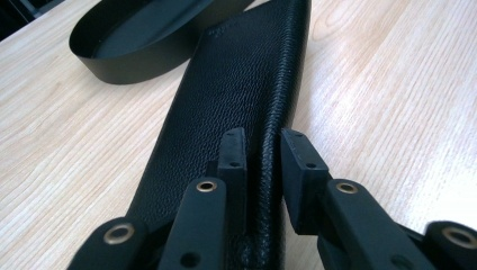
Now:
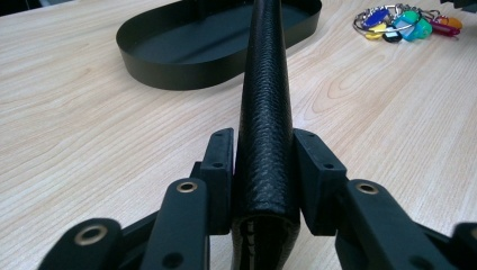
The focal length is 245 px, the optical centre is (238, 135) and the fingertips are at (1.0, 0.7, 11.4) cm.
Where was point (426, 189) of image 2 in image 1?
[454, 129]
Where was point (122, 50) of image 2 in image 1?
[79, 56]
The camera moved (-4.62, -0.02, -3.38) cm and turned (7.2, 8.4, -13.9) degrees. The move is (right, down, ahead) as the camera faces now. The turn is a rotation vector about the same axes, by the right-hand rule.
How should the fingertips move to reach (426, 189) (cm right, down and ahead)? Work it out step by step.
In image 1: (454, 129)
Lens distortion: small
Without the rotation = (454, 129) rotated by (-7.2, -8.4, 13.9) degrees = (392, 202)
Shift in x = 392 - 426 = -34 px
Pixels from centre = 392 - 238 = 154 px
Depth = (focal length · move right - pixels from centre · move ahead) / shift = (245 · (-4.62) - 154 · (-3.38)) / (-34) = (-1131.9 - (-520.52)) / (-34) = -611.38 / (-34) = 18.0 cm
Right of the camera ≈ 14.0 cm
Down from the camera ≈ 4.0 cm
Offset = (right, down, depth) - fingertips = (14.0, 4.0, 18.0) - (1.0, 0.7, 11.4) = (13.0, 3.3, 6.6) cm
If I closed now, would that point be between the fingertips? no
